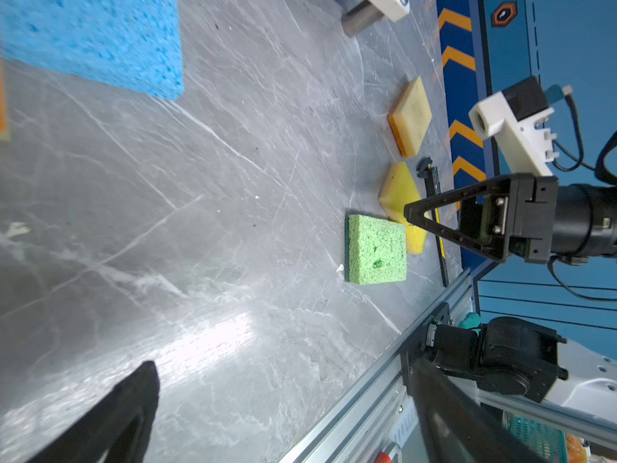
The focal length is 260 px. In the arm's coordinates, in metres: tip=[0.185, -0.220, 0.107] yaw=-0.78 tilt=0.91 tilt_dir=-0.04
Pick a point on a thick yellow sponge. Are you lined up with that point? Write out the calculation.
Thick yellow sponge: pixel (410, 118)
Going straight down, the gripper lands at: (178, 326)
Error right in the image ≈ 0.322 m
Error up in the image ≈ 0.229 m
Image right, in the arm's axes = (cos(yaw), sin(yaw)) = (cos(-0.78), sin(-0.78)) = (0.711, -0.703)
Image up, in the arm's axes = (-sin(yaw), cos(yaw)) = (0.703, 0.711)
Move = error right × image right + error up × image up = 0.322 × (0.711, -0.703) + 0.229 × (0.703, 0.711) = (0.390, -0.064) m
Goal = tip + move = (0.185, -0.220) + (0.390, -0.064) = (0.575, -0.284) m
Distance to move = √(0.390² + (-0.064)²) = 0.395 m
Lined up (within 0.02 m)? 0.395 ≥ 0.02, so no
